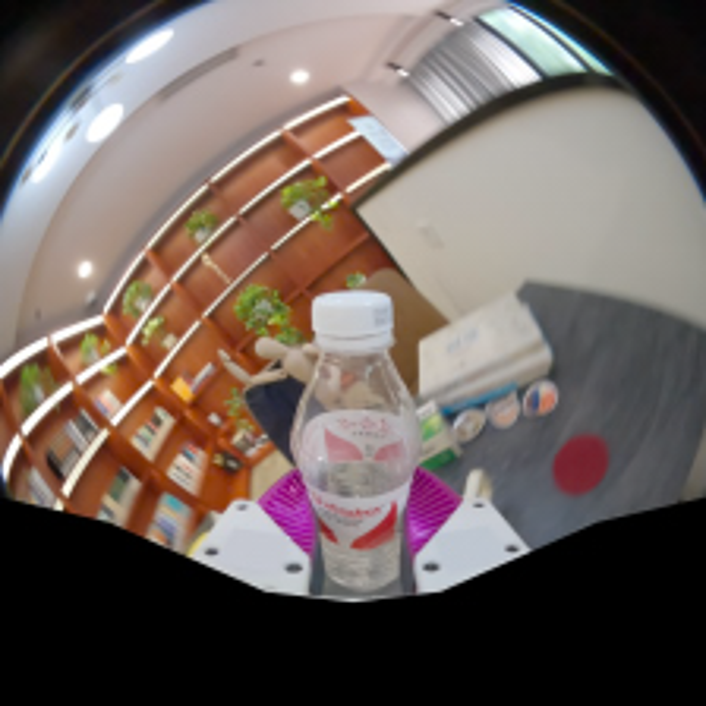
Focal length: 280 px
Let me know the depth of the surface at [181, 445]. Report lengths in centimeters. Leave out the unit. 215.5
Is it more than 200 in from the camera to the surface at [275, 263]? No.
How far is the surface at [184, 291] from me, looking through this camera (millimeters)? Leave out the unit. 2068
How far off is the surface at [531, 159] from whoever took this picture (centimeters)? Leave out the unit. 31.0
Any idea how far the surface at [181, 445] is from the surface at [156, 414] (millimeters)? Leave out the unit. 391
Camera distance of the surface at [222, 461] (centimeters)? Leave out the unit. 254.1
